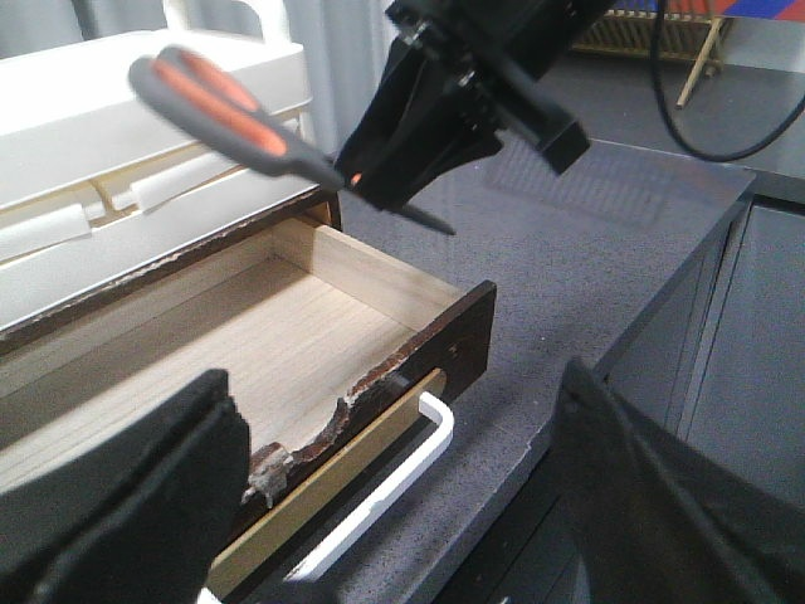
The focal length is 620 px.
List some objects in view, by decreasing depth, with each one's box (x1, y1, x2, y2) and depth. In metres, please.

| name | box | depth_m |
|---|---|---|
| wooden drawer box | [0, 191, 494, 595] | 0.472 |
| white plastic drawer unit | [0, 31, 496, 596] | 0.389 |

